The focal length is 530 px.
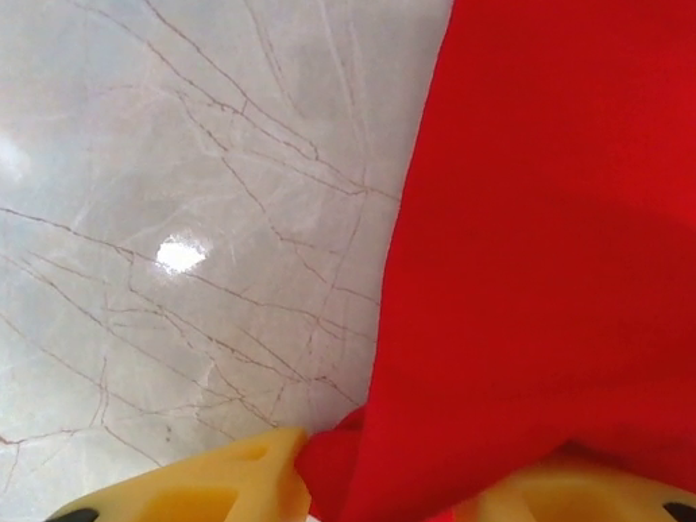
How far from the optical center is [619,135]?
0.244 ft

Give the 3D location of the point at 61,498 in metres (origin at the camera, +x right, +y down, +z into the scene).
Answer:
(-0.053, 0.044, 0.101)

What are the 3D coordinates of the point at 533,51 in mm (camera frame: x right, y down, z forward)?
(26, -29, 72)

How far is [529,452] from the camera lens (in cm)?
7.4

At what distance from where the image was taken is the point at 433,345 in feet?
0.266

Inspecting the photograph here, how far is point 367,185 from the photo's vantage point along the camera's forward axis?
80 millimetres

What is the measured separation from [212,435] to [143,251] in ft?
0.113

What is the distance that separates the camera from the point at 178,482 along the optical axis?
7.3 centimetres

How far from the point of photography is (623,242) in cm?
7.8

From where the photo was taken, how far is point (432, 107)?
7.6 centimetres

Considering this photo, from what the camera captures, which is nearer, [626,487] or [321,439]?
[626,487]

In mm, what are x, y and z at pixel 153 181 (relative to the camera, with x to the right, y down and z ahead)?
(-30, -12, 82)

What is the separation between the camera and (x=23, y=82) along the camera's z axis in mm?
79

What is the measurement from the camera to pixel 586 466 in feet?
0.237

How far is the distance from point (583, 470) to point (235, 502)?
4.7 cm

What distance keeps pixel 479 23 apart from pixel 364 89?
0.018 meters

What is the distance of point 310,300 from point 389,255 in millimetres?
15

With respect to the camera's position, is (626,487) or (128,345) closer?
(626,487)

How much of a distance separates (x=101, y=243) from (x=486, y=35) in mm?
66
